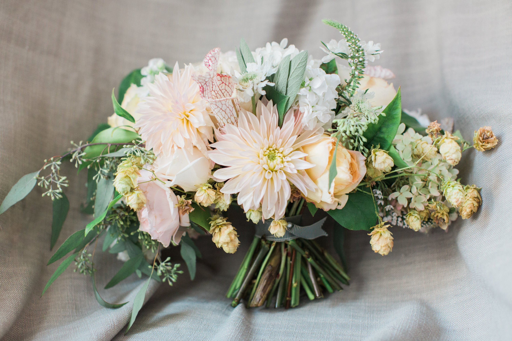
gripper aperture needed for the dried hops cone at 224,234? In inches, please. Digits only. 1.0
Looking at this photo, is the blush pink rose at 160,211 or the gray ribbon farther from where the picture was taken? gray ribbon
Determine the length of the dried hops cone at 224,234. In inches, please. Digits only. 1.7
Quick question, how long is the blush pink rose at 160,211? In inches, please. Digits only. 3.2
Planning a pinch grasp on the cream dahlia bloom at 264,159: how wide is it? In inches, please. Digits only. 4.4
